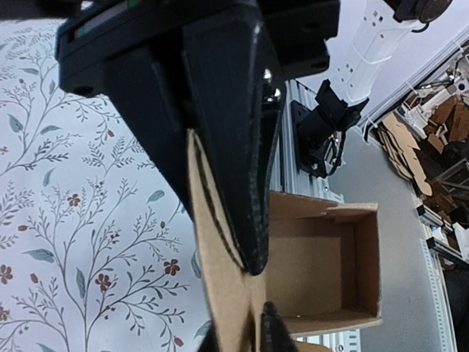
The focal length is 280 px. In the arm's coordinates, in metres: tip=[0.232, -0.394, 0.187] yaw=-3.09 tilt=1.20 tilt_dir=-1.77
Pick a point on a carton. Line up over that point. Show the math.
Carton: at (319, 277)
Going straight down, the gripper lands at: (138, 336)
Error right in the image ≈ 0.135 m
Error up in the image ≈ 0.059 m
Image right, in the arm's axes = (cos(yaw), sin(yaw)) = (cos(-3.09), sin(-3.09)) = (-0.999, -0.052)
Image up, in the arm's axes = (-sin(yaw), cos(yaw)) = (0.052, -0.999)
Move = error right × image right + error up × image up = 0.135 × (-0.999, -0.052) + 0.059 × (0.052, -0.999) = (-0.132, -0.066) m
Target = tip + move = (0.232, -0.394) + (-0.132, -0.066) = (0.100, -0.460) m
Length of the move = √((-0.132)² + (-0.066)²) = 0.148 m
Lined up before the move (within 0.02 m)? 0.148 ≥ 0.02, so no
